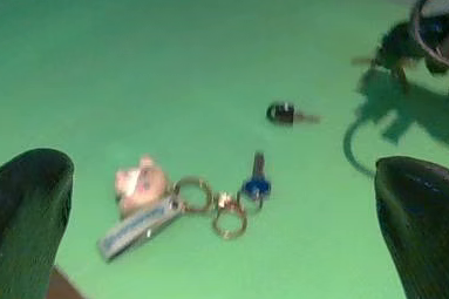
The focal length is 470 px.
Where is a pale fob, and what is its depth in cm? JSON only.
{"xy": [140, 185], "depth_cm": 31.9}
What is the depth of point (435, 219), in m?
0.08
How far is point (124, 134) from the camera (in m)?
0.39
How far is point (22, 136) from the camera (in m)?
0.39
